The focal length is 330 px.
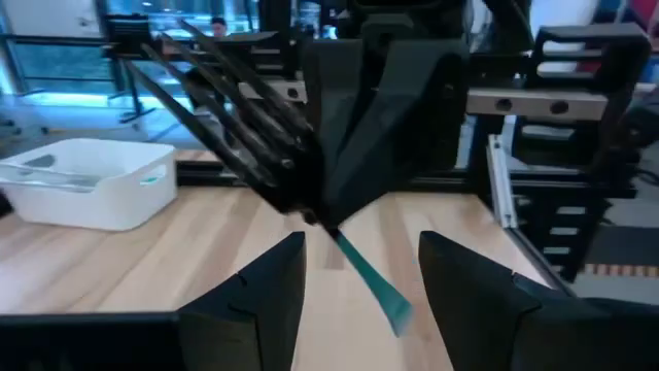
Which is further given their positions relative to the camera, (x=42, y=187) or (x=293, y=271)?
(x=42, y=187)

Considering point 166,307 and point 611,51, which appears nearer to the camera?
point 611,51

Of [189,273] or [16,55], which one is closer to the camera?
[189,273]

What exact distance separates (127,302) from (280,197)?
0.321 metres

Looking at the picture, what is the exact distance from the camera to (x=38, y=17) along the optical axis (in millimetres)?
3612

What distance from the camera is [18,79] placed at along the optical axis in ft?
12.612

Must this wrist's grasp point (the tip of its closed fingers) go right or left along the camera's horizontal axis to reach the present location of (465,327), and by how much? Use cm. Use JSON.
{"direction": "right", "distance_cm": 2.1}

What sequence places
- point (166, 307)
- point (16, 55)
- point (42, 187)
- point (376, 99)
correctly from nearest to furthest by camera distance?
point (376, 99)
point (166, 307)
point (42, 187)
point (16, 55)

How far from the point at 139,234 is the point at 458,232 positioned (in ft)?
1.445

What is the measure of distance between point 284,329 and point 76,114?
467.2 centimetres

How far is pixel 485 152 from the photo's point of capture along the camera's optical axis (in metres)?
0.558

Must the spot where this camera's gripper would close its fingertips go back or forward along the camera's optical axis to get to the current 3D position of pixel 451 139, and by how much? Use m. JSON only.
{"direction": "forward", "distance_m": 0.033}

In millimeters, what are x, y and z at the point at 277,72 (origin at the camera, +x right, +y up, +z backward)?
(-30, 64, -183)

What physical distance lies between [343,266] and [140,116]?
396.1 centimetres

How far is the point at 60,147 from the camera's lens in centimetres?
53.3

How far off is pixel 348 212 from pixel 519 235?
0.447 m

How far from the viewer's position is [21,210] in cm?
45.6

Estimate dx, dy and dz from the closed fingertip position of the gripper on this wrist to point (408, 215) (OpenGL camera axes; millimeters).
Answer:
(106, -22, -404)

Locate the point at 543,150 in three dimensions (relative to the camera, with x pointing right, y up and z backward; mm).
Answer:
(97, 18, -153)

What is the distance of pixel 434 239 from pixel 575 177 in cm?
64.5

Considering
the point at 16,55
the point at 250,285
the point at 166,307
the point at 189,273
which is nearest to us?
the point at 250,285

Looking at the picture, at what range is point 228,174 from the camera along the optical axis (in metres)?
0.590

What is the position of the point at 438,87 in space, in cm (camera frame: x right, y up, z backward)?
(4.1, 4.0, -12.9)

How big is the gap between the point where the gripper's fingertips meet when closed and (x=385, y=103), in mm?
53

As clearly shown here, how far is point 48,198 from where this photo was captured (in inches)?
17.04

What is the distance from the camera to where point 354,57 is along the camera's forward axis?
0.449 feet

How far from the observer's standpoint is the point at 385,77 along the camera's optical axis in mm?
129
